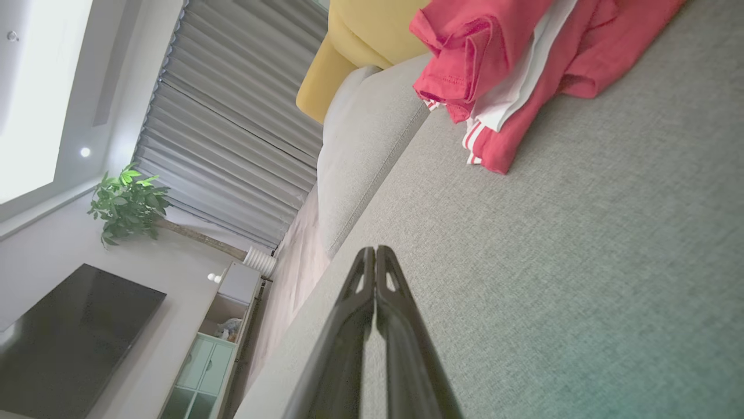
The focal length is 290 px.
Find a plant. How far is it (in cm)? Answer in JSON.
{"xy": [128, 203], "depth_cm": 277.4}
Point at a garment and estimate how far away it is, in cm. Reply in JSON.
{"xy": [512, 64], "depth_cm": 16.4}
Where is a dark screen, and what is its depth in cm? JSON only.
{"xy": [70, 331], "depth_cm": 191.8}
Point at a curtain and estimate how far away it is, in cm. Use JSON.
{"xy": [233, 117], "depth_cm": 334.2}
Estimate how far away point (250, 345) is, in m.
2.68
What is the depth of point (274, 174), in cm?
372.7
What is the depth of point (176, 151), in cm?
343.9
